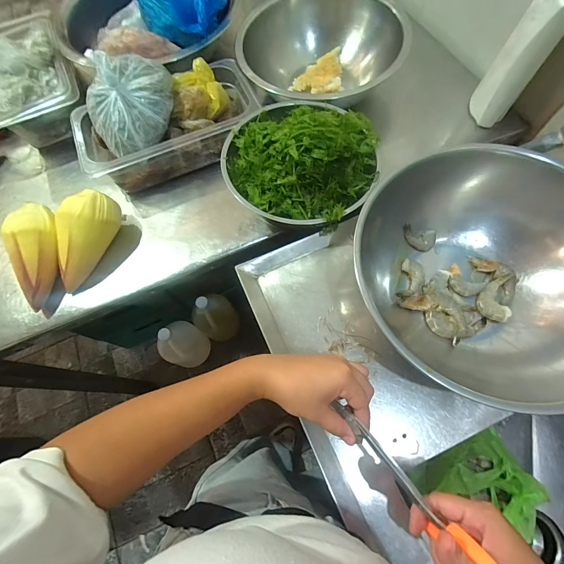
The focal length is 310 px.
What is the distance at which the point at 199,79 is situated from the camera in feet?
1.855

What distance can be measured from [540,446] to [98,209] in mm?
968

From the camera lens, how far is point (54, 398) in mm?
1301

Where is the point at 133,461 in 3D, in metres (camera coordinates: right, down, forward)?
(-0.125, 0.151, 0.259)

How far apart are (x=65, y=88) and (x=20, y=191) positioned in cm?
22.9

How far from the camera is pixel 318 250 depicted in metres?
0.477

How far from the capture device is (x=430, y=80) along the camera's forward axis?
0.670 metres

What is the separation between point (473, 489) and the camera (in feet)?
1.520

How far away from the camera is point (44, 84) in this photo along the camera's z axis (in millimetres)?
607

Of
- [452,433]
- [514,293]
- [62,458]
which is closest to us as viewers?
[62,458]

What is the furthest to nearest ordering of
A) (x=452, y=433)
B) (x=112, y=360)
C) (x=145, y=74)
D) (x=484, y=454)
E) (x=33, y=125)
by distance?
1. (x=112, y=360)
2. (x=33, y=125)
3. (x=145, y=74)
4. (x=484, y=454)
5. (x=452, y=433)

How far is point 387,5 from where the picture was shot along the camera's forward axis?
0.574 meters

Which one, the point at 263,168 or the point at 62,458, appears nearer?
the point at 62,458

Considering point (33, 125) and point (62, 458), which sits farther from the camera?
point (33, 125)

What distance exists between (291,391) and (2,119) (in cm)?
74.8

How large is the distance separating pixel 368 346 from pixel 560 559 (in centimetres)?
61.2

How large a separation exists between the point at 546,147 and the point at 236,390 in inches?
25.50

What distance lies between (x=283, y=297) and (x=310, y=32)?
1.876ft

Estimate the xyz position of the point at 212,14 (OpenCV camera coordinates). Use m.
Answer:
(-0.140, -0.536, 0.619)

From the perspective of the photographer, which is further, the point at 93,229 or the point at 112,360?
the point at 112,360

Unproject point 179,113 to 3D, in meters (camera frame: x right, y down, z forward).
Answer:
(-0.189, -0.312, 0.572)

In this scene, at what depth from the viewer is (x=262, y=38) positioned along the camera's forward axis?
596 mm

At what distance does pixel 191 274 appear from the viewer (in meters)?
0.555
